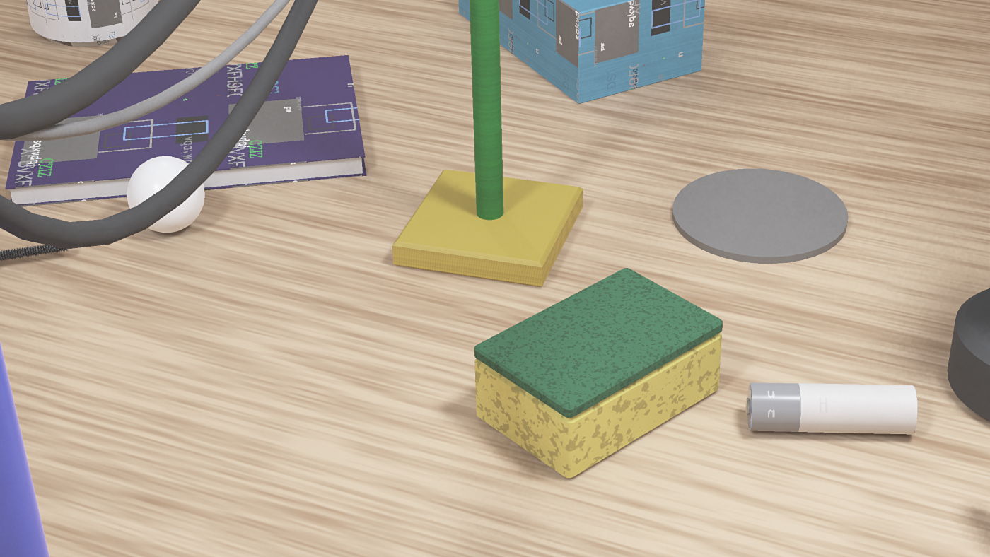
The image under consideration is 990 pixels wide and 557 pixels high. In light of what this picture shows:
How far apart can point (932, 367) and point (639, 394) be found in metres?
0.149

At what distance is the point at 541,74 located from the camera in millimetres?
1003

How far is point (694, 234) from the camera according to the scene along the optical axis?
0.838 m

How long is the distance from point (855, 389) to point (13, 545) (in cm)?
39.7

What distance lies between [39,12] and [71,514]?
1.563 feet

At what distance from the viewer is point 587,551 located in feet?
2.120

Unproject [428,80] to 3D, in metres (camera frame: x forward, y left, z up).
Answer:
(1.004, 0.041, 0.122)

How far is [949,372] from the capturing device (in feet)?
2.385

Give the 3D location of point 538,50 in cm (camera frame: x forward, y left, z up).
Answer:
(99.8, -2.7, 14.0)

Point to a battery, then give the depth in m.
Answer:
[831, 408], 0.693 m

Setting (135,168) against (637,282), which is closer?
(637,282)

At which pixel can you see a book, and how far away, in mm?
[268,153], 904 mm

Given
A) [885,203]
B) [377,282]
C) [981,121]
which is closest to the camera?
[377,282]

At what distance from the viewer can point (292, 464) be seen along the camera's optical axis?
69.6 cm

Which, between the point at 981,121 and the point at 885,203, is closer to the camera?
the point at 885,203

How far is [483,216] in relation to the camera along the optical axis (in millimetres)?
833

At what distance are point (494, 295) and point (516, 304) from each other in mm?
14

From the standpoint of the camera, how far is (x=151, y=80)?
983 mm

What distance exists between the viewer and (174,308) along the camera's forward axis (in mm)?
798
